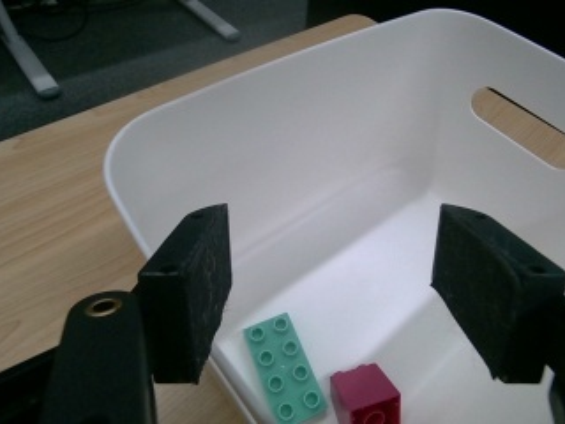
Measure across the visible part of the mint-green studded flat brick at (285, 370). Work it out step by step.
True span ≈ 3.1 cm
Opposite edges: (260, 381), (307, 361)
Span in pixels = sqrt((307 - 260)^2 + (381 - 361)^2) = 51 px
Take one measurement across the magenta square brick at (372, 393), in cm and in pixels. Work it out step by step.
True span ≈ 3.8 cm
Opposite edges: (332, 393), (399, 393)
Span in pixels = 399 - 332 = 67 px
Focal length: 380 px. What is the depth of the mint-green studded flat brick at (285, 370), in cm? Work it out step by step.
Distance from the camera = focal length * true span / span in pixels = 380 * 3.1 / 51 = 23.1 cm
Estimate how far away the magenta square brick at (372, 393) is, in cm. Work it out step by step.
Distance from the camera = focal length * true span / span in pixels = 380 * 3.8 / 67 = 21.6 cm
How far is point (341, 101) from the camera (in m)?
0.255
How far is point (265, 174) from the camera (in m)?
0.250
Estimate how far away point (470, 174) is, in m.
0.311
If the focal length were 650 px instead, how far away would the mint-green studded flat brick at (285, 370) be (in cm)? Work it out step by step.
Distance from the camera = focal length * true span / span in pixels = 650 * 3.1 / 51 = 39.5 cm
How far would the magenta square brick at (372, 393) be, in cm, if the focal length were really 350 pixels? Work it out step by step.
Distance from the camera = focal length * true span / span in pixels = 350 * 3.8 / 67 = 19.9 cm
